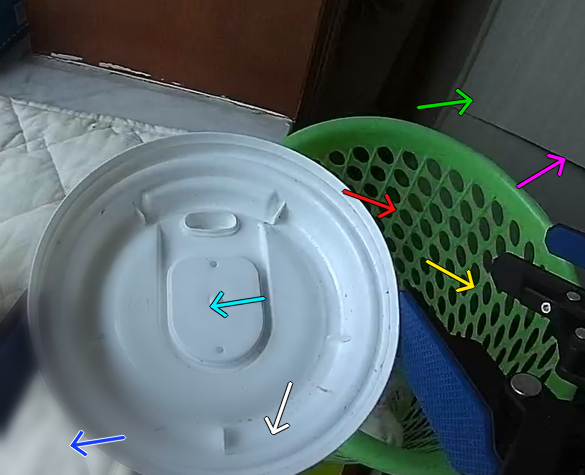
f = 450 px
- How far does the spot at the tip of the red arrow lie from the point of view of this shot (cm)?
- ~41.5 centimetres
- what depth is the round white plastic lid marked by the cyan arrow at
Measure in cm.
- ~11.4 centimetres
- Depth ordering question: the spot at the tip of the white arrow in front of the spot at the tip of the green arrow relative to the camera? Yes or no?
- Yes
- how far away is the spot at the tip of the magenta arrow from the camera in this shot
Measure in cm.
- ~63.0 centimetres
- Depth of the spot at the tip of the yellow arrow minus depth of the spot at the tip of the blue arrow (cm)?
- ~19.0 centimetres
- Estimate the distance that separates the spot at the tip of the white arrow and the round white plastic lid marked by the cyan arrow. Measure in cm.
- ~3.6 centimetres
